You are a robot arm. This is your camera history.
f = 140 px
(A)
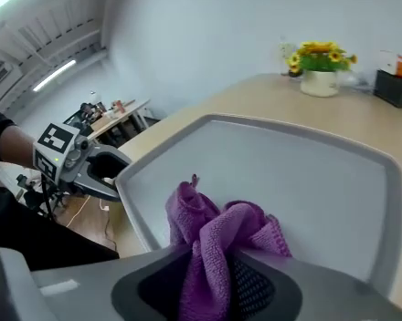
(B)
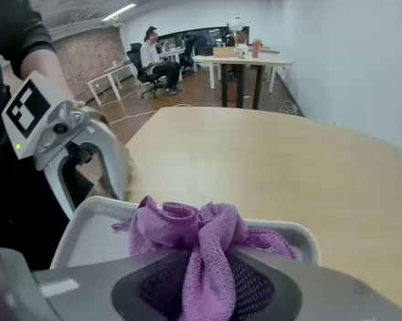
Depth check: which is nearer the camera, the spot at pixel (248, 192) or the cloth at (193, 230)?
The cloth at (193, 230)
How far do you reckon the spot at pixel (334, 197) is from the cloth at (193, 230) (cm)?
About 19.4 cm
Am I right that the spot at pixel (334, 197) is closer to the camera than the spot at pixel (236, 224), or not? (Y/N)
N
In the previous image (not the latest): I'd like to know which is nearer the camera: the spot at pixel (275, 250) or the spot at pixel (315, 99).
The spot at pixel (275, 250)
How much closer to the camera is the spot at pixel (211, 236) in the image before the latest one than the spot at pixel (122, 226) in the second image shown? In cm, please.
6.5 cm
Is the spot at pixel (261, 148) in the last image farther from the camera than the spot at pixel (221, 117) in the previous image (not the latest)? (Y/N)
N
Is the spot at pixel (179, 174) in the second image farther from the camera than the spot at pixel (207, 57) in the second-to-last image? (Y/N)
N
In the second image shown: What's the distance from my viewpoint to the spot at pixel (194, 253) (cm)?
About 8.4 cm
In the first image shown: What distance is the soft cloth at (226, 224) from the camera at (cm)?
About 9.1 cm
